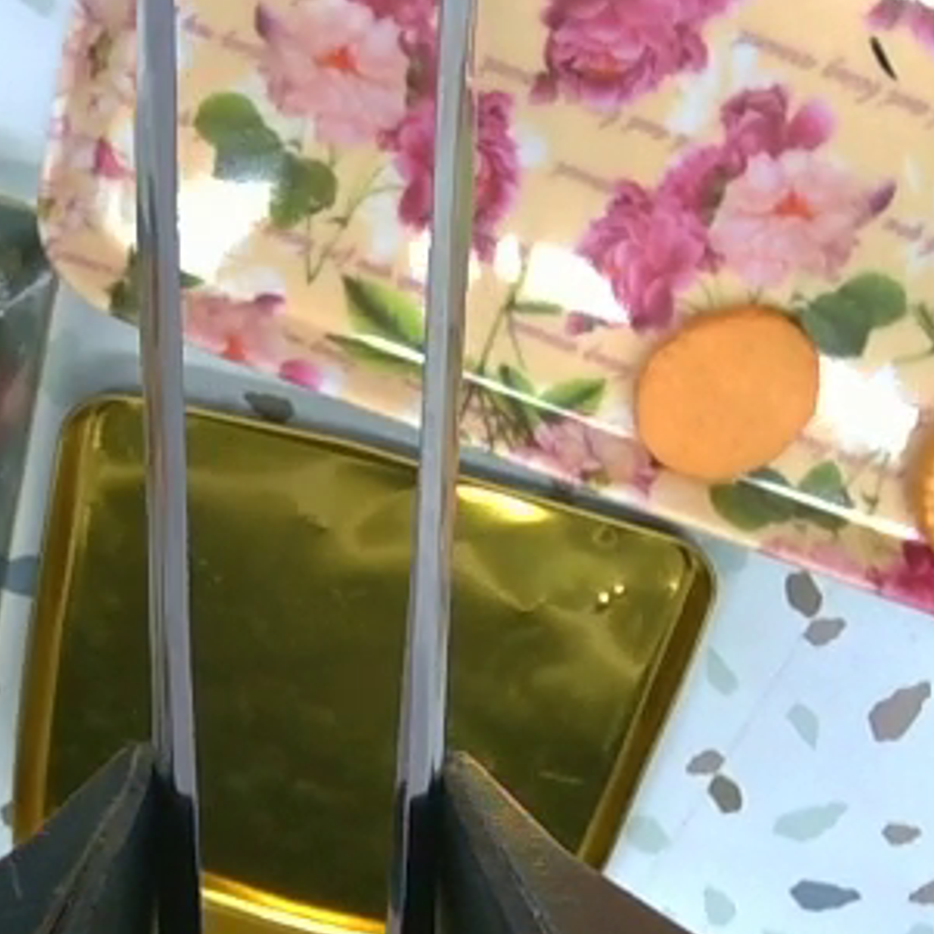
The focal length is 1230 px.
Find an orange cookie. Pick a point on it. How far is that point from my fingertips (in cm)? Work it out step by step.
Where the fingertips would meet: pixel (298, 780), depth ≈ 14.9 cm
Orange cookie: pixel (730, 389), depth ≈ 28.6 cm
Ahead = object depth - fingertip depth = 28.6 - 14.9 = 13.7 cm
Right of the fingertips ≈ 10.0 cm
Down from the fingertips ≈ -7.5 cm
Straight-line distance = √(ahead² + right² + down²) = √(13.7² + 10.0² + (-7.5)²) = 18.5 cm
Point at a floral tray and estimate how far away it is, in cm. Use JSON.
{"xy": [730, 100], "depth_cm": 26.2}
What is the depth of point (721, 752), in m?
0.347
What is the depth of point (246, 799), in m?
0.380
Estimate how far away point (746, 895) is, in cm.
37.0
